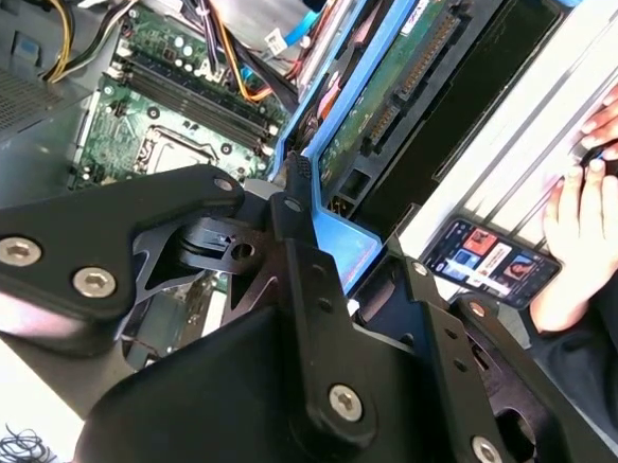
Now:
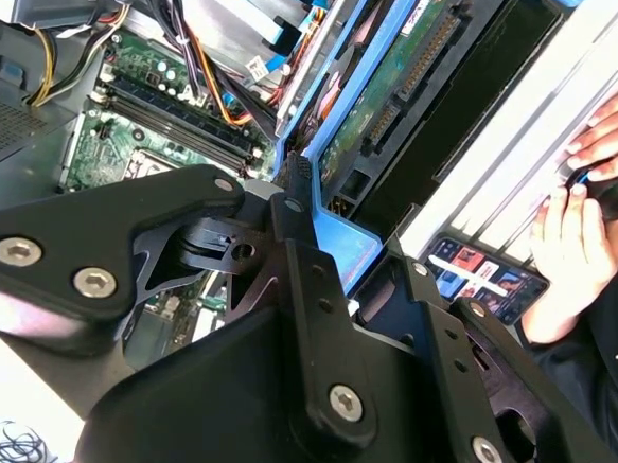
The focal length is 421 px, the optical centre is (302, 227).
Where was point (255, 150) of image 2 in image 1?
[272, 128]
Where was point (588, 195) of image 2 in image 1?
[607, 172]
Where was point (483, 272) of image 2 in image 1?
[496, 255]
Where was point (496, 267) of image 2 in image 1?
[509, 249]
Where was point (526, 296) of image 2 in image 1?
[538, 279]
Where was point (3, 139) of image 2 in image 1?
[22, 111]
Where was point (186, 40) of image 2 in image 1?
[206, 11]
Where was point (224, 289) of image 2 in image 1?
hidden
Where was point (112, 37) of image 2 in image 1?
[130, 12]
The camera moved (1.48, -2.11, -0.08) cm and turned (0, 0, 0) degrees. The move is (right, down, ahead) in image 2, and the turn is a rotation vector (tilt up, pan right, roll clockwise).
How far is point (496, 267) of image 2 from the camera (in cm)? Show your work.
In image 1: (509, 249)
Lens distortion: small
With the camera's turn undone = (509, 249) rotated by (0, 0, 0) degrees = (509, 249)
Shift in y = 249 - 267 = -18 px
Pixels from centre = 249 - 227 = 22 px
Depth = (focal length · move down - pixels from centre · move ahead) / shift = (421 · (-2.11) - 22 · (-0.08)) / (-18) = (-888.31 - (-1.76)) / (-18) = -886.55 / (-18) = 49.3 cm
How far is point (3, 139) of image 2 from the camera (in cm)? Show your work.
In image 1: (22, 111)
Lens distortion: small
With the camera's turn undone = (22, 111) rotated by (0, 0, 0) degrees = (22, 111)
Shift in y = 111 - 139 = -28 px
Pixels from centre = 111 - 227 = -116 px
Depth = (focal length · move down - pixels from centre · move ahead) / shift = (421 · (-2.11) - (-116) · (-0.08)) / (-28) = (-888.31 - 9.28) / (-28) = -897.59 / (-28) = 32.1 cm
